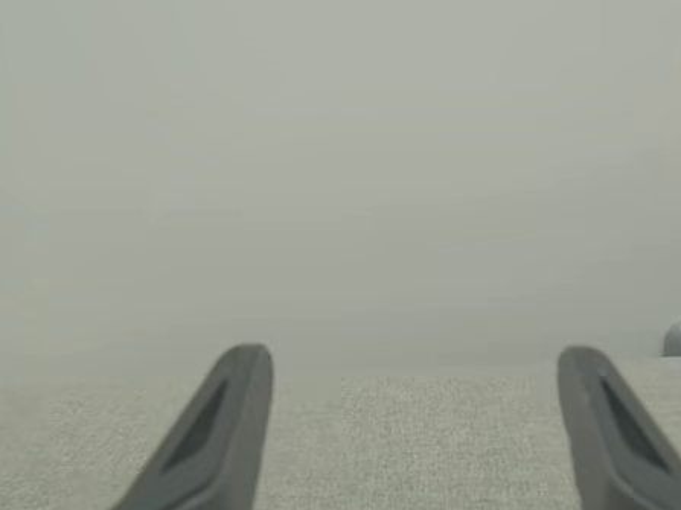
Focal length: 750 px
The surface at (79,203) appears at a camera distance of 67.9 cm.
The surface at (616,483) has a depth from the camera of 7.4 cm.
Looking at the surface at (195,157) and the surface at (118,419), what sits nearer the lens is the surface at (118,419).
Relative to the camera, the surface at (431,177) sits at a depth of 62.8 cm.
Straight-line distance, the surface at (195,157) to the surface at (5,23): 17.2 cm.
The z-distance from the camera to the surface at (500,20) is 57.4 cm.
